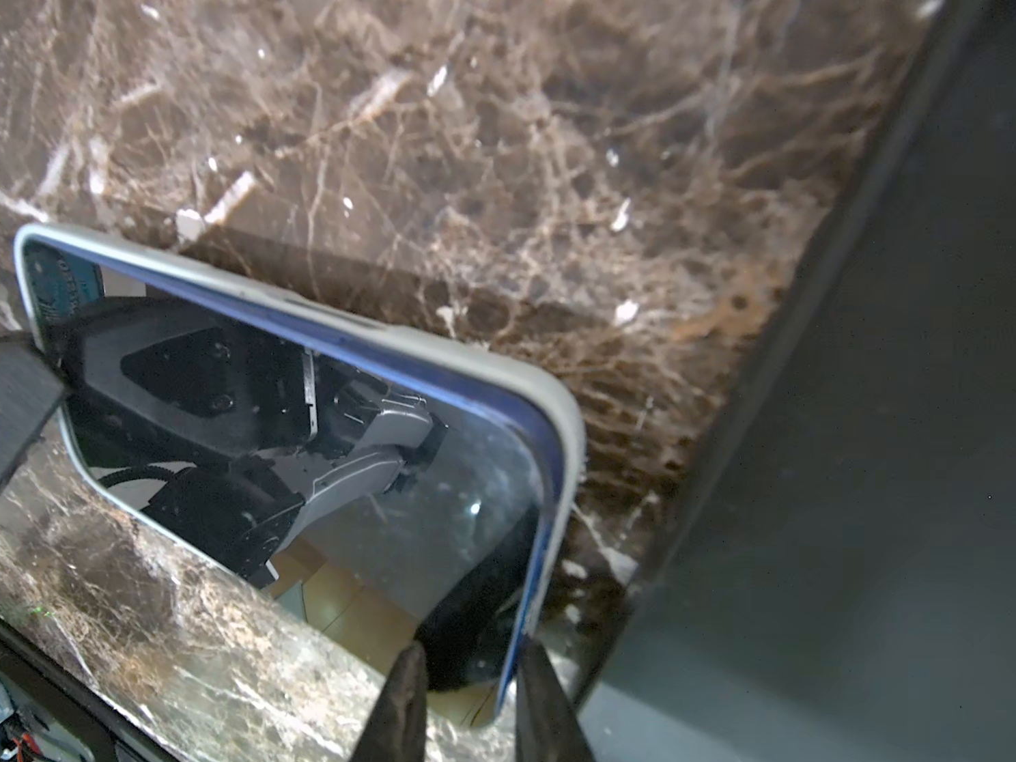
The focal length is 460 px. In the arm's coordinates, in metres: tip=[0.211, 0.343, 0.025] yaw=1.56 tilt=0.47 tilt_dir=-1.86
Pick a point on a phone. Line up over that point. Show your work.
Phone: at (313, 439)
Going straight down, the gripper lands at: (466, 667)
Error right in the picture ≈ -0.033 m
Error up in the picture ≈ 0.042 m
Picture right, in the arm's axes = (cos(yaw), sin(yaw)) = (cos(1.56), sin(1.56)) = (0.011, 1.000)
Picture up, in the arm's axes = (-sin(yaw), cos(yaw)) = (-1.000, 0.011)
Move = error right × picture right + error up × picture up = -0.033 × (0.011, 1.000) + 0.042 × (-1.000, 0.011) = (-0.042, -0.033) m
Target = tip + move = (0.211, 0.343) + (-0.042, -0.033) = (0.169, 0.310) m
Length of the move = √((-0.042)² + (-0.033)²) = 0.053 m
Lined up to begin with (within 0.02 m)? 0.053 ≥ 0.02, so no
